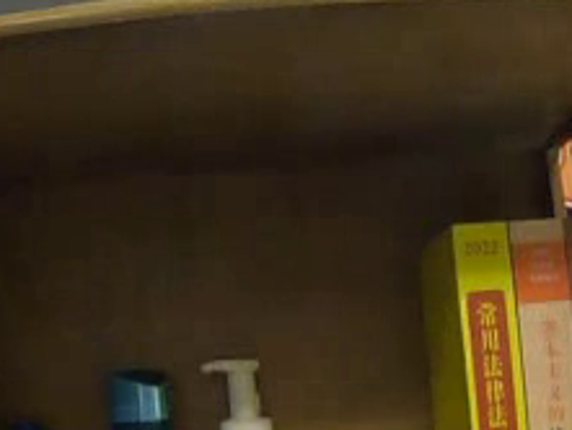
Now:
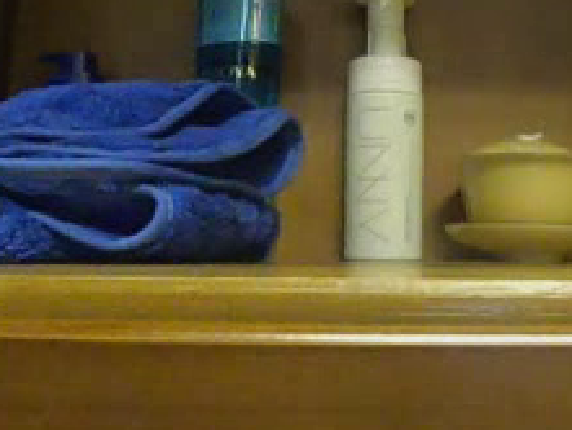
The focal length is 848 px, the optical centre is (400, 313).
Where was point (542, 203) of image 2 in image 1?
out of view
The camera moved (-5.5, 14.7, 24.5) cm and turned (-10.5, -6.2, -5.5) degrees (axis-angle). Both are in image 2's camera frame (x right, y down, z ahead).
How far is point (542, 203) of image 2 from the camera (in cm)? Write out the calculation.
Same point in image 1: out of view, so can't triangulate
Depth by eye: about 52.1 cm
